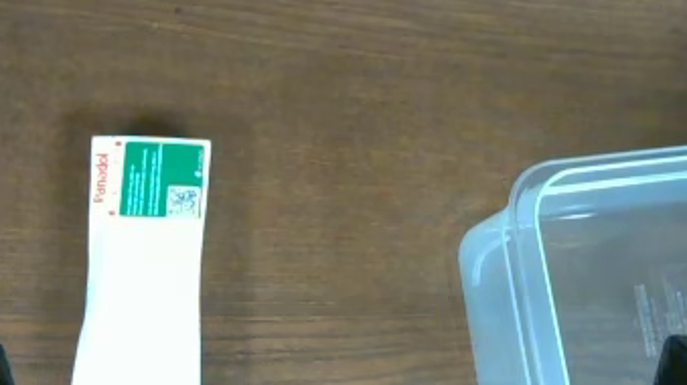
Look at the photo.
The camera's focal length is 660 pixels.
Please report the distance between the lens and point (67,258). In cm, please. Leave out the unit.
29.9
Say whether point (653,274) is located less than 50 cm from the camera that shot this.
yes
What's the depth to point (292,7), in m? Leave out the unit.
0.344
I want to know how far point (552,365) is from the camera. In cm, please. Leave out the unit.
22.5
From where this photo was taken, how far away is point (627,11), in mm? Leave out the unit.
380
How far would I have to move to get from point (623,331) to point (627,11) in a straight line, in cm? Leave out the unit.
18.3
